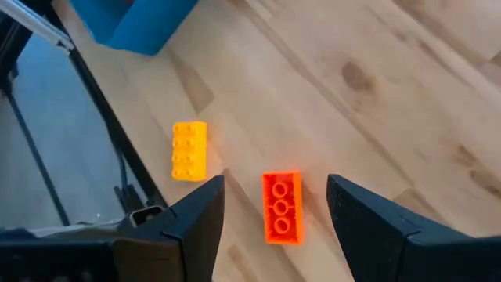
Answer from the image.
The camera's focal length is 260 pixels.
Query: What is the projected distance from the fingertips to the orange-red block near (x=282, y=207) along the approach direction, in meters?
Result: About 0.101 meters along the axis.
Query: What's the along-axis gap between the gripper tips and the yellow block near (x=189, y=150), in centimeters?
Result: Roughly 15.4 centimeters ahead of the tips.
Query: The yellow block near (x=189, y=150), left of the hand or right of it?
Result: Left, no doubt.
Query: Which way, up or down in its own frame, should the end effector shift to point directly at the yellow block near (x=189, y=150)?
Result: For pointing at the yellow block near (x=189, y=150), the required vertical shift in the gripper's own frame is down.
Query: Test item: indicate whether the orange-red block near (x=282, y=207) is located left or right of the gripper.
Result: Looks like right.
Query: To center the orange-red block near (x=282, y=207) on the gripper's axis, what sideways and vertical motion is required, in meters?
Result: You'd move 0.015 meters to the right and 0.083 meters down.
